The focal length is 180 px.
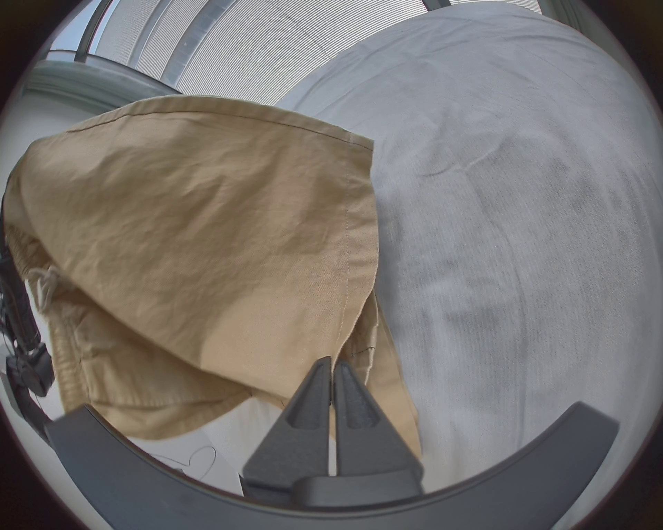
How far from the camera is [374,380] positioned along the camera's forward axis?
0.123 metres

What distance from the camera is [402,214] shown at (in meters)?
0.149

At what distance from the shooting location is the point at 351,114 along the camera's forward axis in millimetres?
244

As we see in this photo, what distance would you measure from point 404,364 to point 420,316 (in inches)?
1.50

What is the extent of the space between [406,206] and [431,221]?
0.028 m

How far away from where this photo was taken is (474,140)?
0.376ft

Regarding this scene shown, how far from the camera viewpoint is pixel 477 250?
0.105 m

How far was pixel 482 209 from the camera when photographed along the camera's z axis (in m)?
0.106

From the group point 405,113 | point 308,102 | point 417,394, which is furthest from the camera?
point 308,102

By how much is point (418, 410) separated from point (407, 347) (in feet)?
0.161

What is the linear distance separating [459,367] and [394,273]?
8.6 centimetres

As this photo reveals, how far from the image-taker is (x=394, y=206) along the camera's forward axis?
156mm

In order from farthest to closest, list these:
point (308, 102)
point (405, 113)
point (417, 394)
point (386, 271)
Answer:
point (308, 102), point (405, 113), point (386, 271), point (417, 394)

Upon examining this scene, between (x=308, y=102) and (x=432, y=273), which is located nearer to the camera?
(x=432, y=273)

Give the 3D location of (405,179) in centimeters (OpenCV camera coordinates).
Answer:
(7.1, -8.3, 15.5)

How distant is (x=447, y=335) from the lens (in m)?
0.106

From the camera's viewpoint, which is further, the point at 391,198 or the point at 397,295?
the point at 391,198

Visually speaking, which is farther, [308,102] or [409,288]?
[308,102]

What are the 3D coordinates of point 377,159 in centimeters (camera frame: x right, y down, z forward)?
(5.3, -12.1, 18.3)

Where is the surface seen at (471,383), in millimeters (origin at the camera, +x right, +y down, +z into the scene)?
(93, 78, 86)

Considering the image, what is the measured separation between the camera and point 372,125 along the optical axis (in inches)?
8.04

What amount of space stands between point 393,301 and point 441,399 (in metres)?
0.082

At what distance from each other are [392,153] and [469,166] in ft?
0.278
